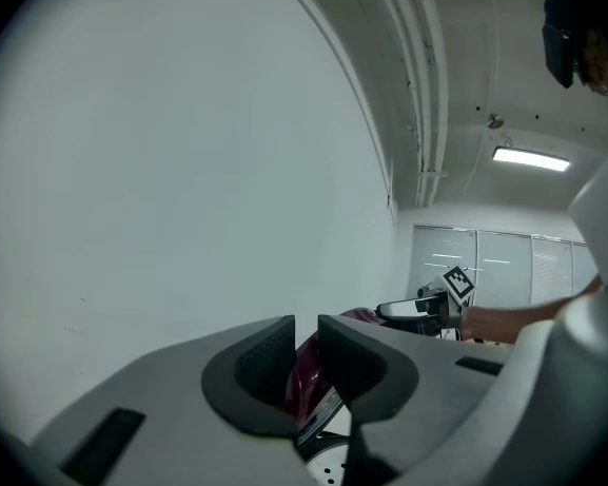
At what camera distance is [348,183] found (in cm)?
58.8

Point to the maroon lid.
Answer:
[307,377]

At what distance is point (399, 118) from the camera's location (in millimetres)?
1692

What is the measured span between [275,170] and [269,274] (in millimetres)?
207

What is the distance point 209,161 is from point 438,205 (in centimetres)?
316.6

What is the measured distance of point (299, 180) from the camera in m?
0.354

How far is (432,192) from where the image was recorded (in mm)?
1864

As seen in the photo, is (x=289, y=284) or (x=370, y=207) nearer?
(x=289, y=284)

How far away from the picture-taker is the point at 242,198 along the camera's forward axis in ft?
0.802

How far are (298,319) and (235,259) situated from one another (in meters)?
0.261

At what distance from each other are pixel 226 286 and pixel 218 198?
0.446 feet

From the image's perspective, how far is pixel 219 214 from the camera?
216 mm

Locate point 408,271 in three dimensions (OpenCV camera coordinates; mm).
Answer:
(1604, 446, 2170)

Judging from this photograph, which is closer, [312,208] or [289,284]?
[289,284]

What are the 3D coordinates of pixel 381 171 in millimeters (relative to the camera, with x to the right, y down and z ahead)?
(636, -585, 1149)

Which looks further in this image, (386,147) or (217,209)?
(386,147)

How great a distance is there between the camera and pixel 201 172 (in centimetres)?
18.5

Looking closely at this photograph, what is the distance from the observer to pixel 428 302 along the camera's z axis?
0.212 m
